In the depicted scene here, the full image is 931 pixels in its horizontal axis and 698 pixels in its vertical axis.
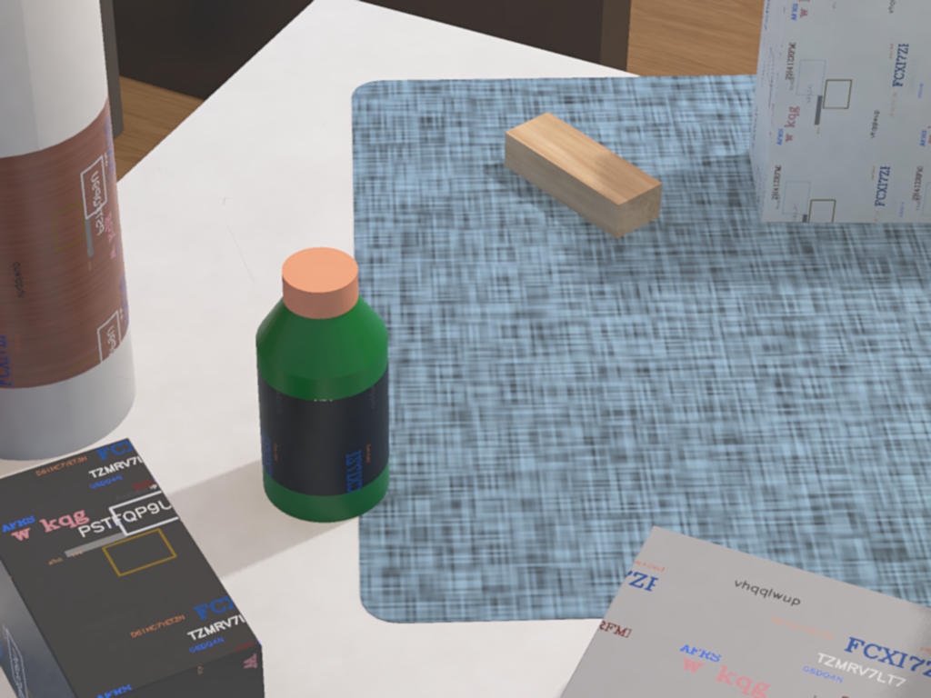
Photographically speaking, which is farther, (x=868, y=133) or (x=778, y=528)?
(x=868, y=133)

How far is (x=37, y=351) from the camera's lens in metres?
0.969

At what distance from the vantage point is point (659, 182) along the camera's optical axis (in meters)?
1.138

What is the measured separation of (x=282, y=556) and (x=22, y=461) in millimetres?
128

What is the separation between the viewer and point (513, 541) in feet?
3.177

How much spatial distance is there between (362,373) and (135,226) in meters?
0.247

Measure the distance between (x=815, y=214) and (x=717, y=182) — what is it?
0.186 feet

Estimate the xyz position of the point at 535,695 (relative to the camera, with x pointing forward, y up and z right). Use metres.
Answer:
(0.902, -0.133, 0.027)

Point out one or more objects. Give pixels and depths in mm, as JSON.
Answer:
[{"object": "bottle", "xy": [323, 392], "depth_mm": 931}]

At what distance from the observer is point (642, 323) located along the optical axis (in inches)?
42.66

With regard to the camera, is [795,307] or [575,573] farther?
[795,307]

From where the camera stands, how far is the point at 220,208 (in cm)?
115.2

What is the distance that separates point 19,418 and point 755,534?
311mm

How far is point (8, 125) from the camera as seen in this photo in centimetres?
90.0

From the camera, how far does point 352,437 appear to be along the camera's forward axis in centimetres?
95.0

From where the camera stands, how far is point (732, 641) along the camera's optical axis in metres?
0.846

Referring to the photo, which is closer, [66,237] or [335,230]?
[66,237]

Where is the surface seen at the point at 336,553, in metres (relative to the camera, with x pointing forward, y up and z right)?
(0.962, -0.084, -0.053)
